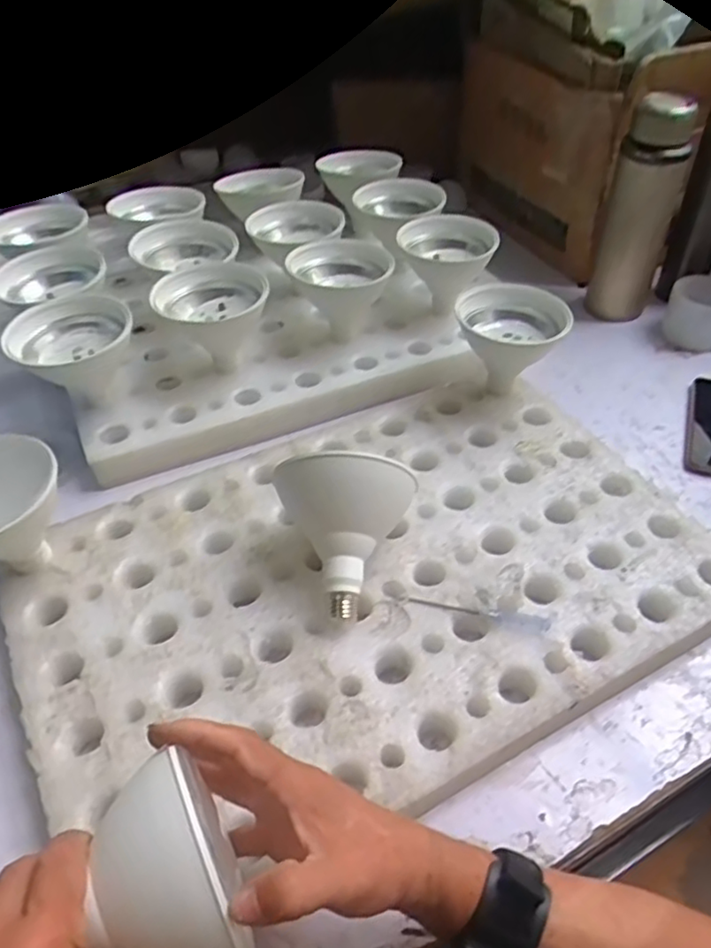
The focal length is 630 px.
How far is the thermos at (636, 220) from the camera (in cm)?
79.4
